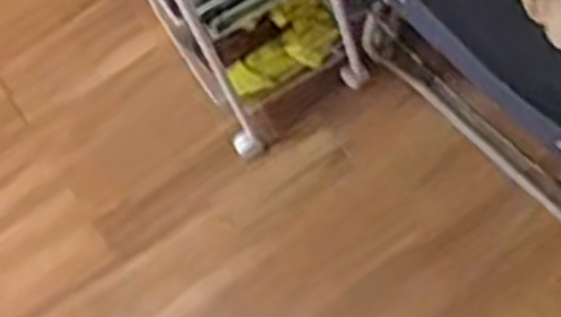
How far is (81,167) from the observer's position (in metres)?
1.705

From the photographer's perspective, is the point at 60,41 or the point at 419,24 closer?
the point at 419,24

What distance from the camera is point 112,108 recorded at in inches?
68.50

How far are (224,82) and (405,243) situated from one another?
370mm

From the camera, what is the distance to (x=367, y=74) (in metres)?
1.641

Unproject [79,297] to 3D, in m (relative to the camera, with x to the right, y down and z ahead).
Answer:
(-0.316, 0.221, 1.593)

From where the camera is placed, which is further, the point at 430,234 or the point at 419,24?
the point at 430,234

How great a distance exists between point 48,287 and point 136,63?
1.368ft

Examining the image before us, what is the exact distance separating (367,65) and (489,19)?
0.401m

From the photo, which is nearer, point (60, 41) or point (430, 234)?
point (430, 234)

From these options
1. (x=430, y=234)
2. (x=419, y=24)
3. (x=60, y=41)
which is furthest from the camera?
(x=60, y=41)

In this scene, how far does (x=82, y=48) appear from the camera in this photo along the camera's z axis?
1.808 metres

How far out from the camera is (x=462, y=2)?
126.7 centimetres

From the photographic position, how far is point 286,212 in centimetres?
156.5

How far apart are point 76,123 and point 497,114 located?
770 millimetres

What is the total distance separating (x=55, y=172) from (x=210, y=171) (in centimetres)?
27.5

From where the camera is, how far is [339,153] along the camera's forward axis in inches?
61.04

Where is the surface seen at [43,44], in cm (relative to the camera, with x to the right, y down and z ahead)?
(-42.3, -20.3, 184.2)

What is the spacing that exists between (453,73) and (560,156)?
19.5 cm

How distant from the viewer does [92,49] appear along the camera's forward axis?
1.797 m

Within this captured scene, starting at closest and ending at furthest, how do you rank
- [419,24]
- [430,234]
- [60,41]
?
[419,24] → [430,234] → [60,41]

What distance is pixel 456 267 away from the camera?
1.492 m

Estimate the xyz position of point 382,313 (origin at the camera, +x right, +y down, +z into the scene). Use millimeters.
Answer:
(160, 243, 1530)
